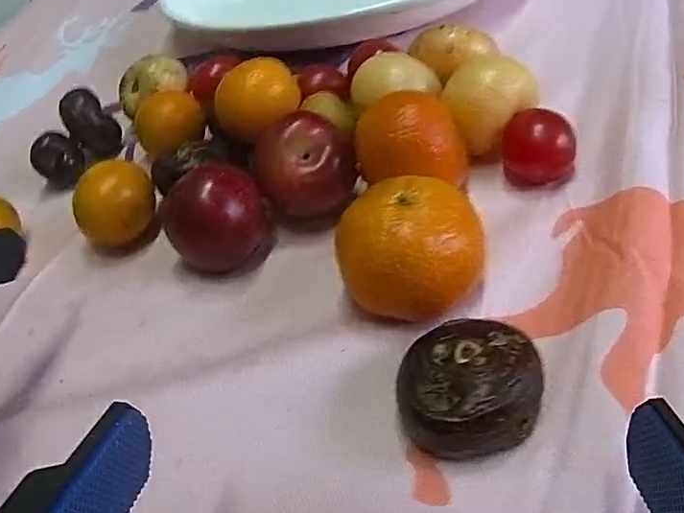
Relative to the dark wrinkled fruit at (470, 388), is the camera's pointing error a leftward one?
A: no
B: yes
B
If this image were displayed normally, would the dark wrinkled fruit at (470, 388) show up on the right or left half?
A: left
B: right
B
